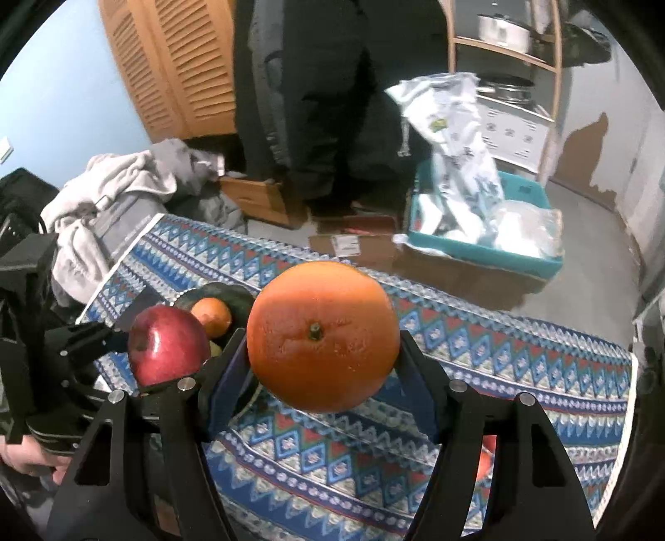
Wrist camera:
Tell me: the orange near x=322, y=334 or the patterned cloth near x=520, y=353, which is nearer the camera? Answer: orange
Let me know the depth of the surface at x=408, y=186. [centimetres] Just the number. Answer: 56.9
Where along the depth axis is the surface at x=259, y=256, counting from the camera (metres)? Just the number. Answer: 0.442
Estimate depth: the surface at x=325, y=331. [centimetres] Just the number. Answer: 8.8
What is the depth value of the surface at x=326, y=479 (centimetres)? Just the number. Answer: 22.3
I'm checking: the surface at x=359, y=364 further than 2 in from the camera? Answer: yep
